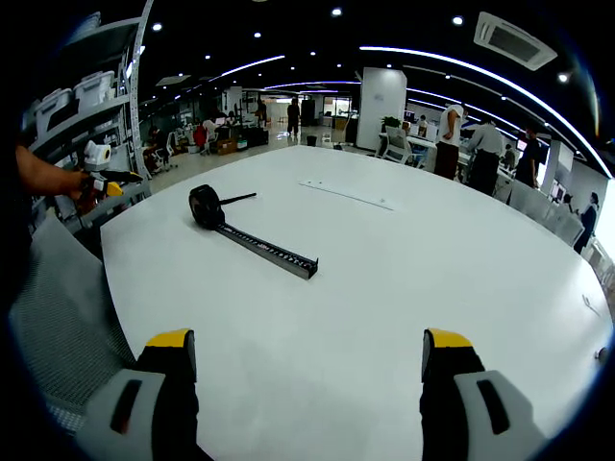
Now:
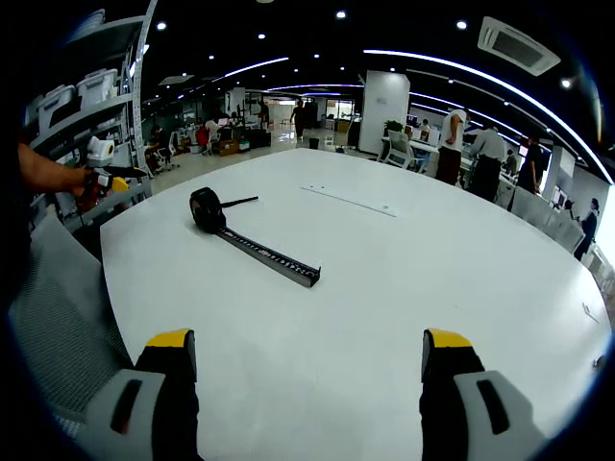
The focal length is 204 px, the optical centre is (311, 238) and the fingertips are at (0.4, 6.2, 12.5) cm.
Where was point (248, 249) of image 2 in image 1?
[247, 243]
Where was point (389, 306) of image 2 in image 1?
[387, 299]
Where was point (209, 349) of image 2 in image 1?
[210, 348]
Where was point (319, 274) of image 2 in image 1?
[317, 265]
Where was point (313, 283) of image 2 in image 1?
[311, 274]
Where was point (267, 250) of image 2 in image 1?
[266, 243]
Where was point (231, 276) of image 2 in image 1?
[230, 270]
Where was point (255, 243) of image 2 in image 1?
[253, 237]
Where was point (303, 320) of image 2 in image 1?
[301, 312]
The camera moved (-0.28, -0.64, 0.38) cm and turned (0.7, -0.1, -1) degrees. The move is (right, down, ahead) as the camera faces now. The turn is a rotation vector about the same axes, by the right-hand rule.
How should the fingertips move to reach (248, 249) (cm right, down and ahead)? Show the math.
In image 1: (247, 243)
Lens distortion: small
Corrected for the turn = (247, 243) rotated by (-0.7, 0.1, 1) degrees = (247, 244)
Parallax in y = 244 - 249 = -5 px, too small to triangulate
Depth ≈ 34.2 cm
Right of the camera ≈ -10.9 cm
Down from the camera ≈ 1.9 cm
From the fingertips = (right, down, depth) - fingertips = (-10.9, 1.9, 34.2) - (0.4, 6.2, 12.5) = (-11.3, -4.3, 21.7) cm
Is that point where the fingertips would close? no
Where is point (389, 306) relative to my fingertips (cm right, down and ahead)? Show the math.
In image 1: (387, 299)
Lens distortion: small
Corrected for the turn = (387, 299) rotated by (-0.7, 0.1, 1) degrees = (387, 303)
Parallax in y = 303 - 306 = -3 px, too small to triangulate
Depth ≈ 26.1 cm
Right of the camera ≈ 11.1 cm
Down from the camera ≈ 9.7 cm
From the fingertips = (right, down, depth) - fingertips = (11.1, 9.7, 26.1) - (0.4, 6.2, 12.5) = (10.7, 3.5, 13.6) cm
Is that point where the fingertips would close? no
